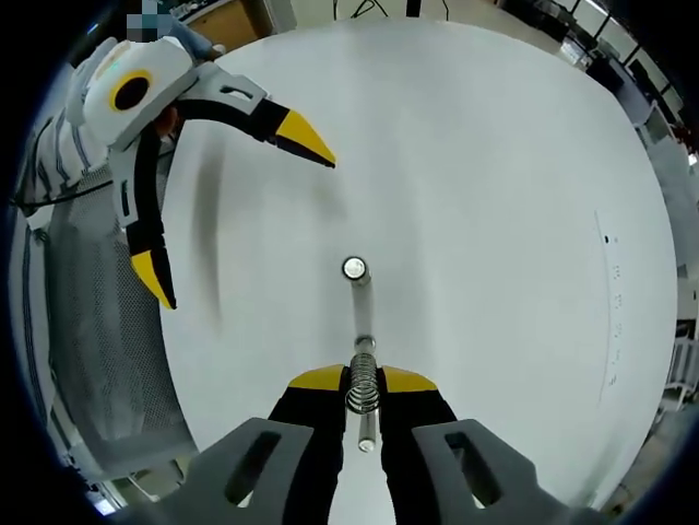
Checking point column 513, row 202 against the spring at column 359, row 383, the farther from the camera turns out to be point column 513, row 202.
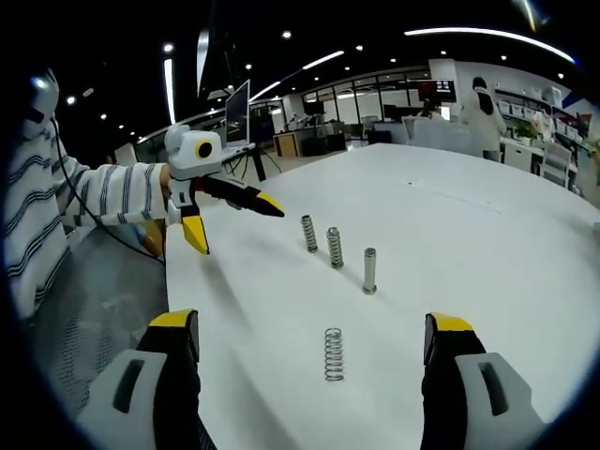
Checking point column 377, row 117 against point column 402, row 246, the farther from the camera turns out to be point column 377, row 117.
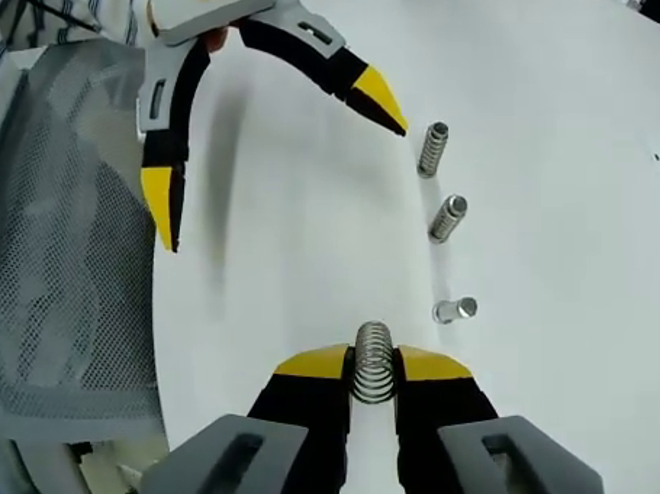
Checking the bare pin at column 453, row 309 against the spring at column 373, row 380, the farther from the camera turns out to be the bare pin.
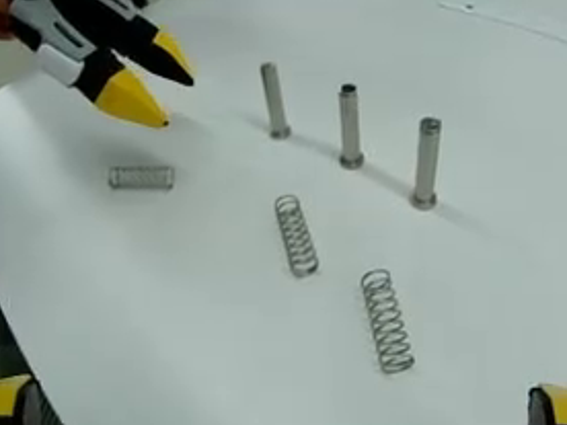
Checking point column 403, row 181 against point column 231, row 89, the farther from the camera turns out to be point column 231, row 89.
